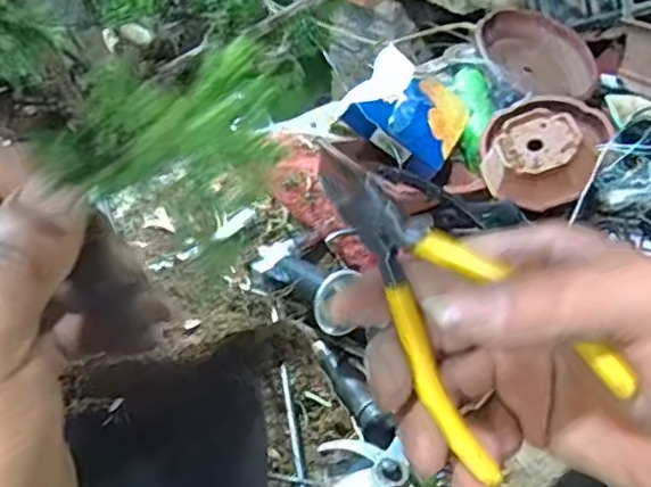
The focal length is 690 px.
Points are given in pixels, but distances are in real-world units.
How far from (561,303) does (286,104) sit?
159.5 cm

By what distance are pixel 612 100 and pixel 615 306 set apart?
618 mm

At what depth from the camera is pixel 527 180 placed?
2.030ft

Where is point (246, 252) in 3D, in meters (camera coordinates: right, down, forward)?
(-0.071, 0.008, 0.618)

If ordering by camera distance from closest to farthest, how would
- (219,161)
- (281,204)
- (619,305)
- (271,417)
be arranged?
(619,305) < (271,417) < (281,204) < (219,161)

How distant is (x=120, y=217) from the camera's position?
2.228 feet

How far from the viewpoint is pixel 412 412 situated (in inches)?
9.74

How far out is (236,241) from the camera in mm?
633

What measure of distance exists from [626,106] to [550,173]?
0.626ft

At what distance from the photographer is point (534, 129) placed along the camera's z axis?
25.44 inches

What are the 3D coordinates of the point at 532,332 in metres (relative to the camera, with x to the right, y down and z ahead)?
(0.061, 0.027, 0.204)

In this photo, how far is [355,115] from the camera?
25.67 inches

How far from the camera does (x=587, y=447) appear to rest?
24.9 cm

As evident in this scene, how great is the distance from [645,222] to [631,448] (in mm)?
449

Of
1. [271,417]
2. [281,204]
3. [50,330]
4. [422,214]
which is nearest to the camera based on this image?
[50,330]

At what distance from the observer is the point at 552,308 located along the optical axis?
20.3 centimetres

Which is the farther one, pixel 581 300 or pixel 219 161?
pixel 219 161

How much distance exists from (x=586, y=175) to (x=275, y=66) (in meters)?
1.10

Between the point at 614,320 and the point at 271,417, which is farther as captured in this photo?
the point at 271,417

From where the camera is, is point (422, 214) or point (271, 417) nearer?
point (271, 417)

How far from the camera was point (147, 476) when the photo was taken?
283mm

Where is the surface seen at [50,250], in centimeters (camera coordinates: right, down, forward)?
(-7.3, 0.2, 18.2)

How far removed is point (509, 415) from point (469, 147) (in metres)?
0.51
